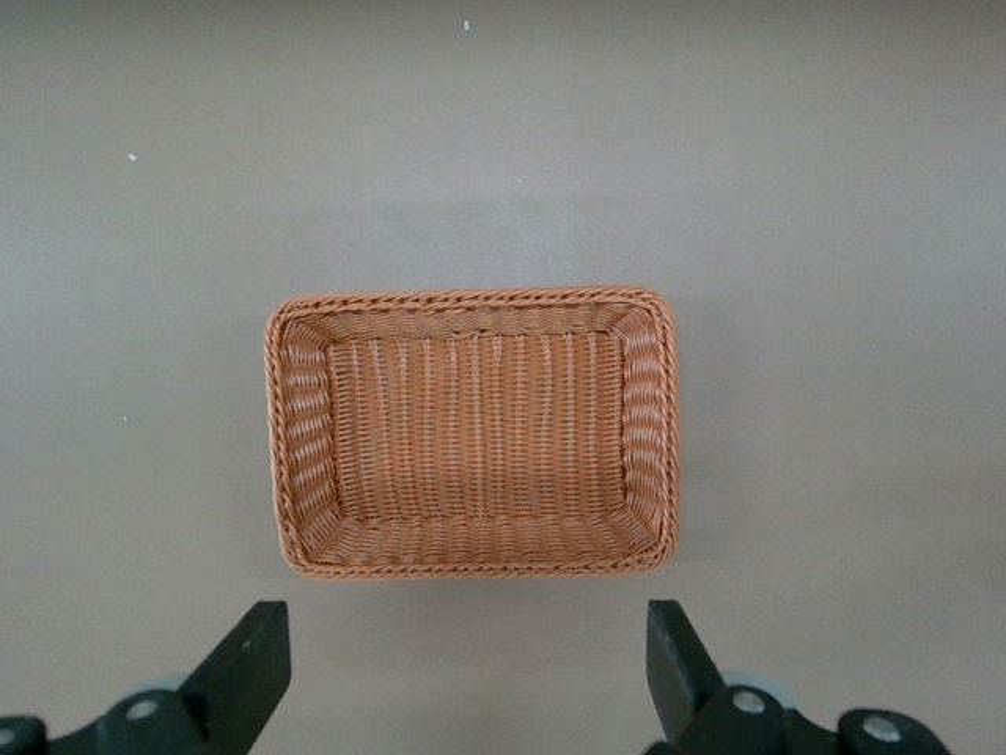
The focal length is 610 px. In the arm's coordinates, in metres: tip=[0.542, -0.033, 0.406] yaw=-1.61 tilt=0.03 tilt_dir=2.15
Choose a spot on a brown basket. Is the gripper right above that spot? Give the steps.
Brown basket: at (466, 433)
Spot straight below the gripper: (507, 406)
Gap right in the picture ≈ -0.039 m
Gap up in the picture ≈ -0.025 m
Picture right, in the arm's axes = (cos(yaw), sin(yaw)) = (cos(-1.61), sin(-1.61)) = (-0.039, -0.999)
Picture up, in the arm's axes = (-sin(yaw), cos(yaw)) = (0.999, -0.039)
Move = gap right * picture right + gap up * picture up = -0.039 * (-0.039, -0.999) + (-0.025) * (0.999, -0.039) = (-0.023, 0.040) m
Target = tip + move = (0.542, -0.033) + (-0.023, 0.040) = (0.519, 0.007) m
Distance to move = sqrt((-0.023)^2 + 0.040^2) = 0.046 m
Lined up (within 0.02 m)? 0.046 >= 0.02, so no
